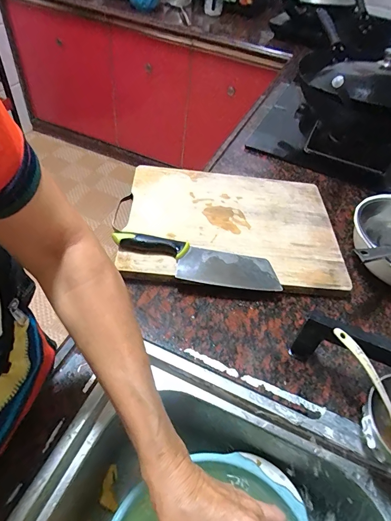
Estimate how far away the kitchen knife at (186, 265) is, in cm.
56.5
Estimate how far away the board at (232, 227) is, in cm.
66.1
